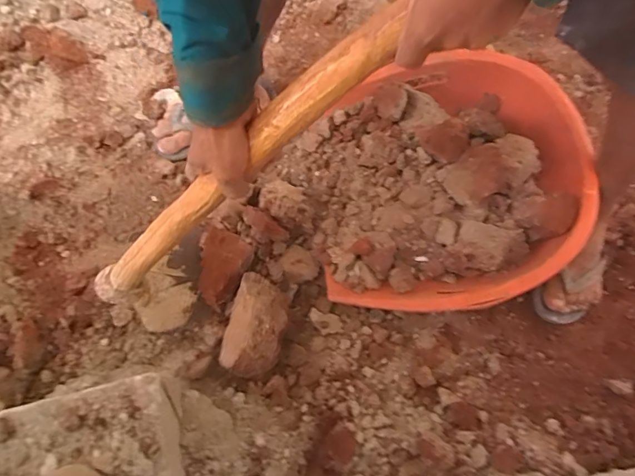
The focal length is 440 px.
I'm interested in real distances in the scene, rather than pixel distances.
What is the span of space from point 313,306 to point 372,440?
22.4 centimetres

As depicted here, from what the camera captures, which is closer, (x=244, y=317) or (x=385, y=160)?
(x=244, y=317)

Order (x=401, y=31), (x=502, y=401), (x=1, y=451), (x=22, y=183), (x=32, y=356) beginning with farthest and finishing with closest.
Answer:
(x=22, y=183) > (x=32, y=356) > (x=502, y=401) > (x=1, y=451) > (x=401, y=31)

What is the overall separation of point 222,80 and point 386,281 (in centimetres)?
46.2

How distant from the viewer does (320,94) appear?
374 mm

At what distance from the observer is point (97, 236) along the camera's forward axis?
2.783 feet

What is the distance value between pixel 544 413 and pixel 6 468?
73.7cm

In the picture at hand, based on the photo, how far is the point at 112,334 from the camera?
77.9 cm

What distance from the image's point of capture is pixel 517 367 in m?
0.702

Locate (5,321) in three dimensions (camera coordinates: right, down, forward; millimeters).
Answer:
(-575, 153, 817)

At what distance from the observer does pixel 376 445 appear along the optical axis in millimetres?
662

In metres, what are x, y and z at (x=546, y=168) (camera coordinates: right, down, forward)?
(0.377, -0.114, 0.730)

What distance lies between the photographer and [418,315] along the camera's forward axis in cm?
74.6

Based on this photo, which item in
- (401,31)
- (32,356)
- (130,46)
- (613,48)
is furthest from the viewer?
(130,46)

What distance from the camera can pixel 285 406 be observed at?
690mm

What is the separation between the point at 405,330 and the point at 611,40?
18.83 inches

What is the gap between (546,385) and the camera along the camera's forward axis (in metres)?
0.693

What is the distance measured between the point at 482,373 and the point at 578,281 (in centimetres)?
21.6

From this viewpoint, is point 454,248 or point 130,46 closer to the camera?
point 454,248

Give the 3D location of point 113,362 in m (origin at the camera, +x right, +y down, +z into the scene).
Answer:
(-0.342, 0.208, 0.741)

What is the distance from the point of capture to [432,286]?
2.345ft

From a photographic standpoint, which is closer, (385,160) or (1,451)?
(1,451)

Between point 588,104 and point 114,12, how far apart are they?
100.3cm
